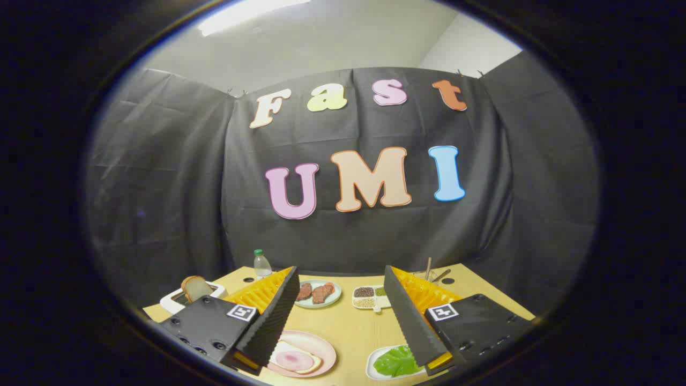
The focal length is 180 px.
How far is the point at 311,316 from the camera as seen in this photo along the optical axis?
43.9 cm

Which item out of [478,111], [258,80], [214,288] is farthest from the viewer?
[258,80]

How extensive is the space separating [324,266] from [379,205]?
47.8 cm

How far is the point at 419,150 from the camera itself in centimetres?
82.3

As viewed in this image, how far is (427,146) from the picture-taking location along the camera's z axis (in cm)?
81.8

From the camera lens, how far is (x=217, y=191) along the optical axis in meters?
0.893

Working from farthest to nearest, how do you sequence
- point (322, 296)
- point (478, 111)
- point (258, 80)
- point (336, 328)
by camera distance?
point (258, 80) → point (478, 111) → point (322, 296) → point (336, 328)

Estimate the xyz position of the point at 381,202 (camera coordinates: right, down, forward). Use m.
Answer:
(0.169, 0.016, 0.848)

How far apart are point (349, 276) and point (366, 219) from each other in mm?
363

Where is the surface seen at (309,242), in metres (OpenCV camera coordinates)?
(-0.198, 0.258, 0.891)

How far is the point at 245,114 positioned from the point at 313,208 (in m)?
0.905

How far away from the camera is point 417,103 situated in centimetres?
81.5

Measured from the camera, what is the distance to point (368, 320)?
0.401 meters

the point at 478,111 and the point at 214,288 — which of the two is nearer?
the point at 214,288

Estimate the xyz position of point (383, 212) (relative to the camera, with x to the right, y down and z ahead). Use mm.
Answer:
(183, 70, 848)

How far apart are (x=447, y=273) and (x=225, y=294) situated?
83.5cm

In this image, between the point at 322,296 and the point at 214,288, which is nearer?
the point at 214,288

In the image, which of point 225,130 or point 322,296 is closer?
point 322,296

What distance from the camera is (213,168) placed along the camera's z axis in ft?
2.859

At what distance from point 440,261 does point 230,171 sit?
1.362m

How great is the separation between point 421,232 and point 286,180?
2.536 feet

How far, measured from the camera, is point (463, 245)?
762mm

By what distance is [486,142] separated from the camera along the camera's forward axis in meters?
0.711
